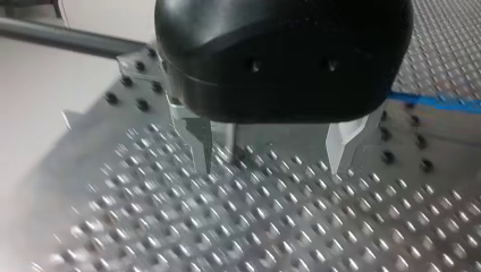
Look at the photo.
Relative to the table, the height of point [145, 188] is 0.000 metres.
